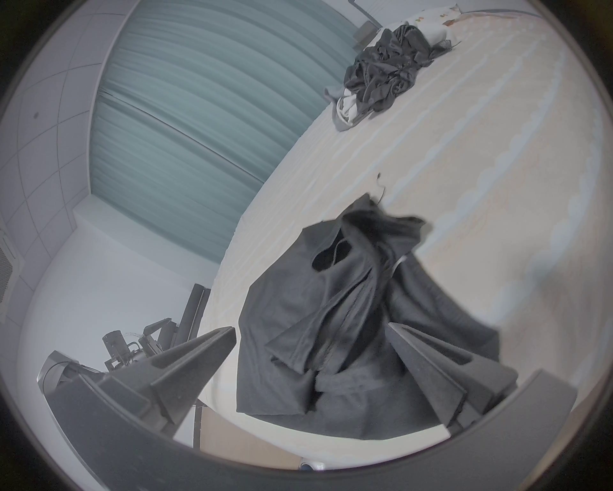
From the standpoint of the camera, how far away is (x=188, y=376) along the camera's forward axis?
0.05 meters

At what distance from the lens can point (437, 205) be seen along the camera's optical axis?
0.407ft

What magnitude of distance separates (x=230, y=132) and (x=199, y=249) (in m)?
1.77

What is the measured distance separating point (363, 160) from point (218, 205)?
76.96 inches

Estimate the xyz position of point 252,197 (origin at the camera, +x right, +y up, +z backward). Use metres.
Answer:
(-0.596, 0.550, -1.768)

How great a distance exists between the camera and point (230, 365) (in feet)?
0.98

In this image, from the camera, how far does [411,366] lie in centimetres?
6.1

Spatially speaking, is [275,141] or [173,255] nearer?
[275,141]

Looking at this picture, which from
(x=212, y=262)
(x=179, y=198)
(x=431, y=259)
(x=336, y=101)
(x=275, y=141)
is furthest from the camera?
(x=212, y=262)

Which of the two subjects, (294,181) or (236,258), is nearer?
(294,181)

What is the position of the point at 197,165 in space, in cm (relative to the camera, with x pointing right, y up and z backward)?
(-114.0, 85.2, -144.5)

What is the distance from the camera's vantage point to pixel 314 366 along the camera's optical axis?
0.12m

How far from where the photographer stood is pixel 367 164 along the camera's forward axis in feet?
0.79

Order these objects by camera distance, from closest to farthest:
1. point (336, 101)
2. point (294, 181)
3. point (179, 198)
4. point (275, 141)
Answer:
point (336, 101), point (294, 181), point (275, 141), point (179, 198)

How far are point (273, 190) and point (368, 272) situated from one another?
778 millimetres

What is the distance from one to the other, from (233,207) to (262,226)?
1474 mm

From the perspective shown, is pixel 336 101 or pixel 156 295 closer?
pixel 336 101

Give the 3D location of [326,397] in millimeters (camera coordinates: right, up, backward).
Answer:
(18, -129, -110)

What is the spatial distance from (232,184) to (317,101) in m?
1.18

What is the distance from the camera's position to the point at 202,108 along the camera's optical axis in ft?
3.51

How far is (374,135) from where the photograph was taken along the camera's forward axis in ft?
0.86

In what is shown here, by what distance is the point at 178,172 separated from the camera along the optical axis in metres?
1.46

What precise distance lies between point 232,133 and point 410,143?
1.65 m
